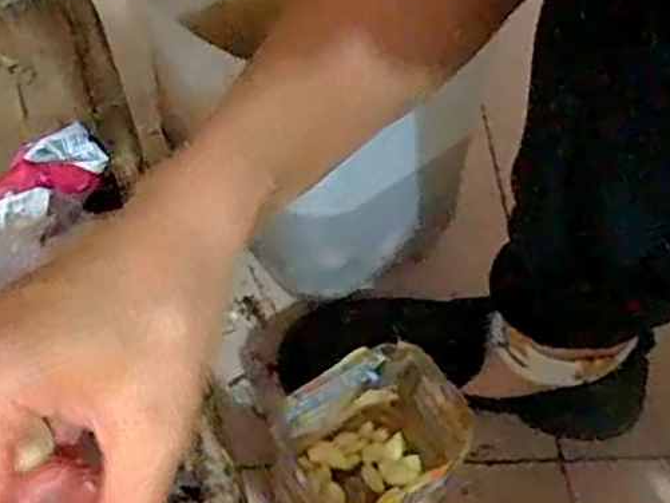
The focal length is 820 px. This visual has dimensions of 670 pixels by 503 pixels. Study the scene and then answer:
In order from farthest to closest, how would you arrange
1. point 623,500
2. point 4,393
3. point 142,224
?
point 623,500 > point 142,224 > point 4,393

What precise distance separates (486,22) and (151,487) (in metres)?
0.243

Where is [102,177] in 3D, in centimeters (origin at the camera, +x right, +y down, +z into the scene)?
(-15.3, -4.9, 52.6)

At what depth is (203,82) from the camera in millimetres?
626

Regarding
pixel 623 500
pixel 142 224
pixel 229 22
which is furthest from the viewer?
pixel 623 500

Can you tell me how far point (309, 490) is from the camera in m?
0.523

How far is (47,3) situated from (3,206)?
0.128m

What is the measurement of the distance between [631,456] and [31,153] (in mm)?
454

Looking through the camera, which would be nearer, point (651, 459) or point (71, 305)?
point (71, 305)

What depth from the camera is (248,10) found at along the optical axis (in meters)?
0.436

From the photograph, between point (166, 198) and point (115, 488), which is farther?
point (166, 198)

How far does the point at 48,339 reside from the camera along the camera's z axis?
0.220m

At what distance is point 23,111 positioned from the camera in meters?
0.526

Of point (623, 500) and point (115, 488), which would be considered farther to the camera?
point (623, 500)

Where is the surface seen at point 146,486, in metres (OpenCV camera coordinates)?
(-0.054, 0.067, 0.228)

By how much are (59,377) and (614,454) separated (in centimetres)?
44.7

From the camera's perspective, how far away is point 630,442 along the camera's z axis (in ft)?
1.852

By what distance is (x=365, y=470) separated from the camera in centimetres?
54.6

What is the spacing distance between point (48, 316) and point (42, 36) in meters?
0.315

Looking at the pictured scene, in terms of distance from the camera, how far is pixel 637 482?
1.843 ft

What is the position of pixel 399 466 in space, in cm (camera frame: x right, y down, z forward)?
(4.2, 14.2, 54.8)

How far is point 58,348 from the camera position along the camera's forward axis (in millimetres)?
220

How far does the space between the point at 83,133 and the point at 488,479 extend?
356mm
